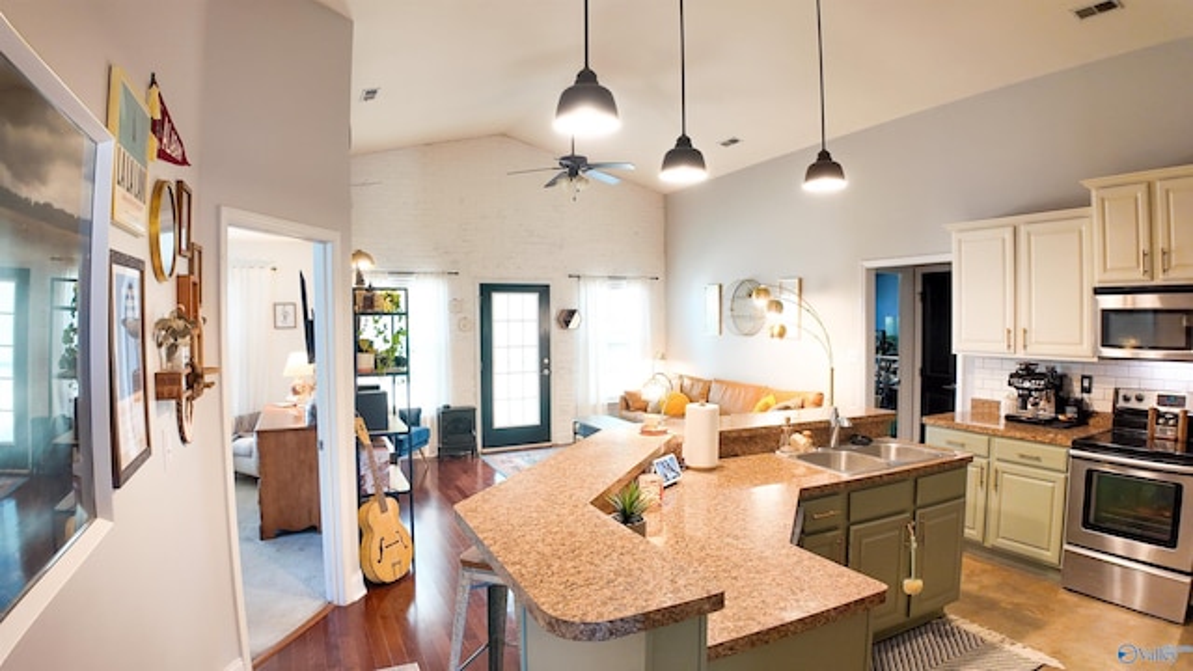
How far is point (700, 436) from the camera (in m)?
2.689
